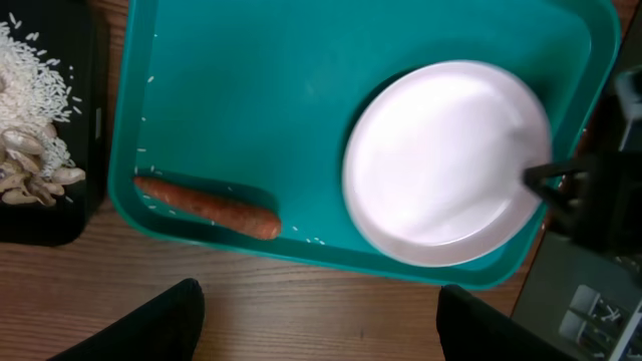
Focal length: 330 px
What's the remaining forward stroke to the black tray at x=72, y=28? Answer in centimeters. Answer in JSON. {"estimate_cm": 19.1}
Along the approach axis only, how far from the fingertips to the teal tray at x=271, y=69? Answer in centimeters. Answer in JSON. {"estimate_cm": 21.0}
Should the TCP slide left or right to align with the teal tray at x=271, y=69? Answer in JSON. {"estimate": "left"}
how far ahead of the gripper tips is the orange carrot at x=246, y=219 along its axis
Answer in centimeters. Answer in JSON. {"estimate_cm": 16.2}
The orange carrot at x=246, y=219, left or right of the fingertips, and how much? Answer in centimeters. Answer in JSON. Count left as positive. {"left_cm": 6.3}
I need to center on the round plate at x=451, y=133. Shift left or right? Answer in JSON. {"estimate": "right"}
